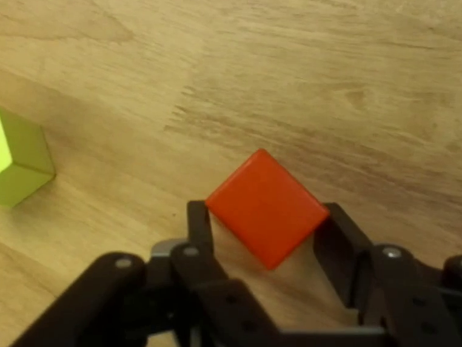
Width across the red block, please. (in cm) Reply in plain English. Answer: It measures about 3.2 cm.
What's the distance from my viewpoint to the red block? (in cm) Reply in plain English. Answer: Maybe 15.2 cm.
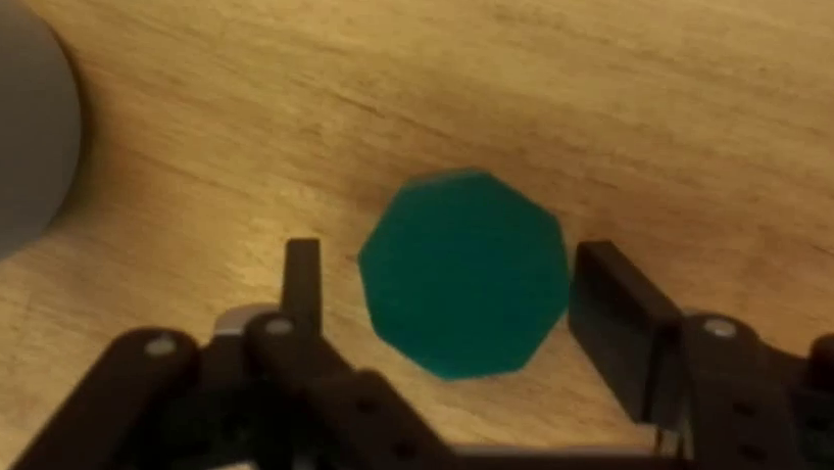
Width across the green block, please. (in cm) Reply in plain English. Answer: It measures about 3.7 cm.
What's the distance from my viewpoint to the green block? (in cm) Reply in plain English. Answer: Maybe 13.6 cm.
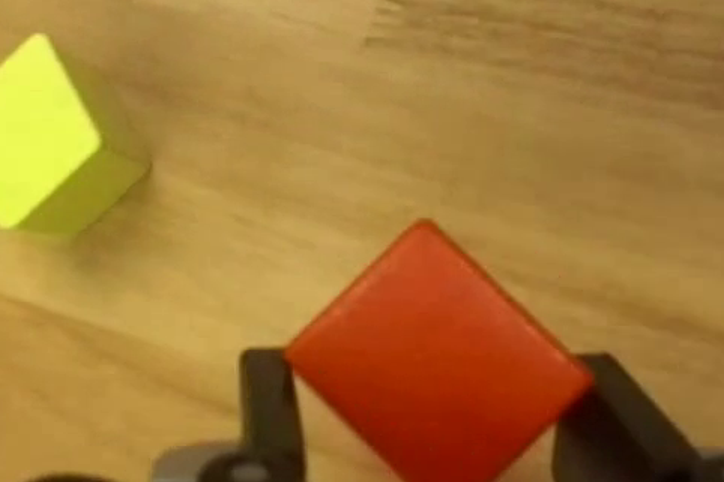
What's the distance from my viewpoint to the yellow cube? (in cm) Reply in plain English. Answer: Maybe 22.6 cm.
